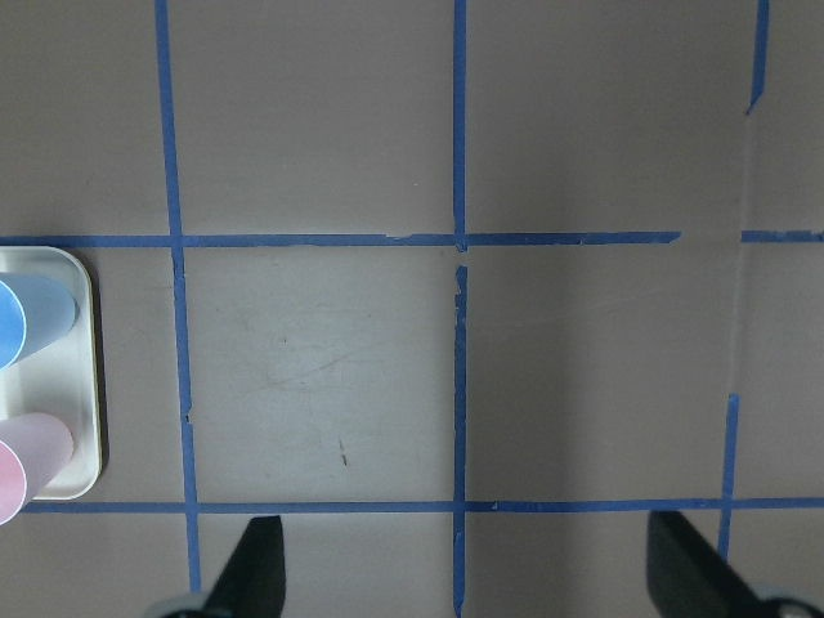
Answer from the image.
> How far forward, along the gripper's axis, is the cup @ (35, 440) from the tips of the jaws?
That'd be 12 in.
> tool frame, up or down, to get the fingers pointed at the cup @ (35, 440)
Go down.
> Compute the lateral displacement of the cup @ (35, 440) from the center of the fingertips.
I'd say 12 in to the left.
